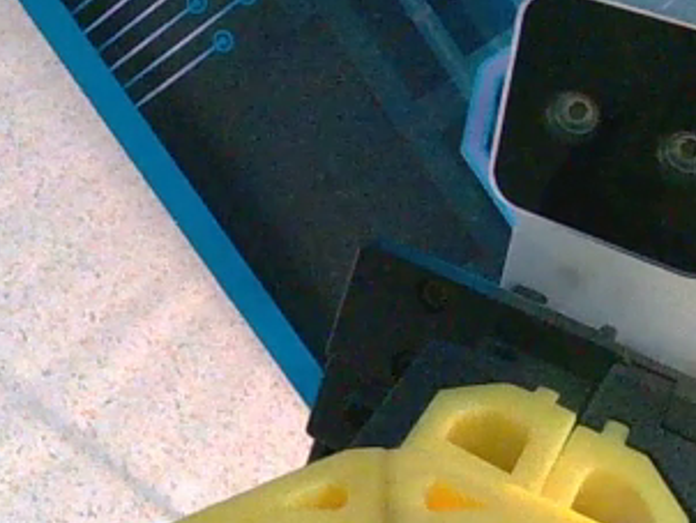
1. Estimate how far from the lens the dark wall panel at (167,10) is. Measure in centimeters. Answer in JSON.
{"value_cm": 71.8}
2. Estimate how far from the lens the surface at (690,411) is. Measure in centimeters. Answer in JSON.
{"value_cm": 13.8}
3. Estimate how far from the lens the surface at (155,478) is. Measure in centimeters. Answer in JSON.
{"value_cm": 54.2}
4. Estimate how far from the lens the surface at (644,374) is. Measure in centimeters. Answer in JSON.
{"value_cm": 14.7}
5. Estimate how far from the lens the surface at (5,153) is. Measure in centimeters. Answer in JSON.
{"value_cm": 57.2}
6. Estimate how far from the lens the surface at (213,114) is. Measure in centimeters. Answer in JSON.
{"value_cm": 73.9}
